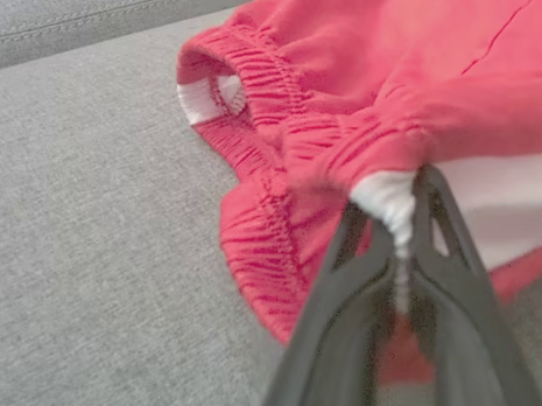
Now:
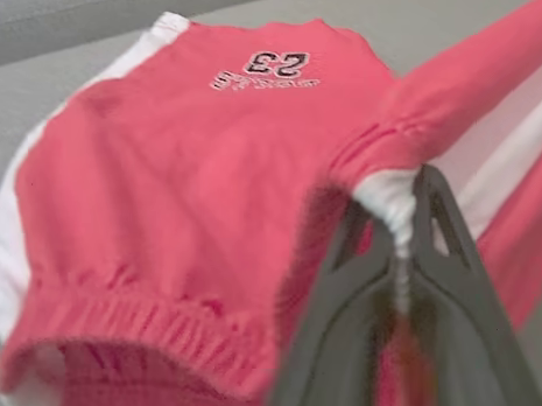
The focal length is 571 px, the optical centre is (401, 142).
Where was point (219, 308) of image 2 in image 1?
hidden
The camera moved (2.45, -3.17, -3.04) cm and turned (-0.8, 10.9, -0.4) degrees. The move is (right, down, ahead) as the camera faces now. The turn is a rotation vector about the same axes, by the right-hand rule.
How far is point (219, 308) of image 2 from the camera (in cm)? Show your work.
Match in image 1: hidden, so can't triangulate
Depth by eye ≈ 17.6 cm
